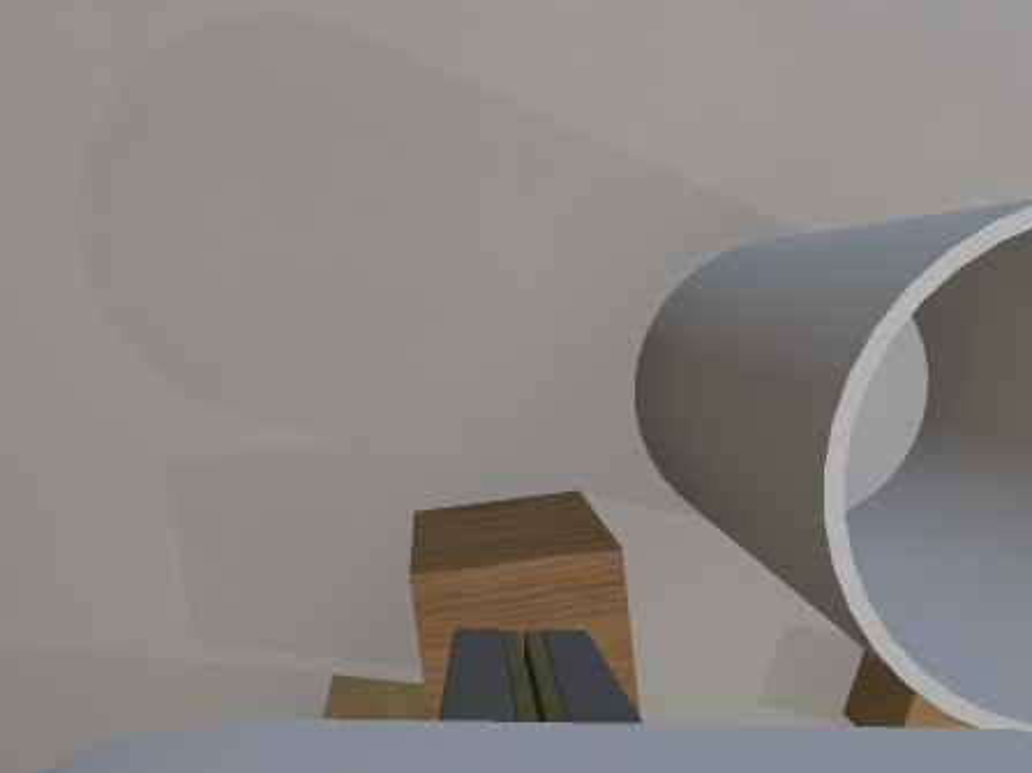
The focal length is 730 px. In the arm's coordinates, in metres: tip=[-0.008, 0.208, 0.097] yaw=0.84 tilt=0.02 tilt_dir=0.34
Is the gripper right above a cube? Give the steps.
Cube: pixel (518, 580)
Spot straight below the gripper: (469, 471)
Error right in the image ≈ 0.009 m
Error up in the image ≈ -0.013 m
Image right, in the arm's axes = (cos(yaw), sin(yaw)) = (cos(0.84), sin(0.84)) = (0.667, 0.745)
Image up, in the arm's axes = (-sin(yaw), cos(yaw)) = (-0.745, 0.667)
Move = error right × image right + error up × image up = 0.009 × (0.667, 0.745) + (-0.013) × (-0.745, 0.667) = (0.016, -0.002) m
Target = tip + move = (-0.008, 0.208) + (0.016, -0.002) = (0.008, 0.206) m
Distance to move = √(0.016² + (-0.002)²) = 0.016 m
Lined up (within 0.02 m)? 0.016 < 0.02, so yes
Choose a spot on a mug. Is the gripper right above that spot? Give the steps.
Mug: pixel (954, 446)
Spot straight below the gripper: (469, 471)
Error right in the image ≈ 0.125 m
Error up in the image ≈ 0.012 m
Image right, in the arm's axes = (cos(yaw), sin(yaw)) = (cos(0.84), sin(0.84)) = (0.667, 0.745)
Image up, in the arm's axes = (-sin(yaw), cos(yaw)) = (-0.745, 0.667)
Move = error right × image right + error up × image up = 0.125 × (0.667, 0.745) + 0.012 × (-0.745, 0.667) = (0.074, 0.101) m
Target = tip + move = (-0.008, 0.208) + (0.074, 0.101) = (0.066, 0.309) m
Distance to move = √(0.074² + 0.101²) = 0.125 m
Lined up (within 0.02 m)? 0.125 ≥ 0.02, so no
